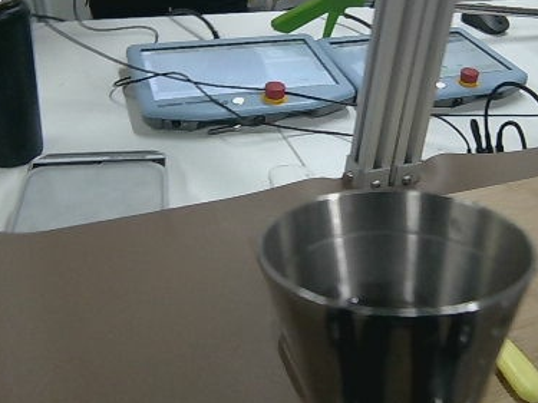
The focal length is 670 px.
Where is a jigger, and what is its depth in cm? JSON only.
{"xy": [357, 354], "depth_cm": 18.2}
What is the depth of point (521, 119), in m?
0.974
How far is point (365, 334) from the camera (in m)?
0.179
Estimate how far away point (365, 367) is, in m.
0.183
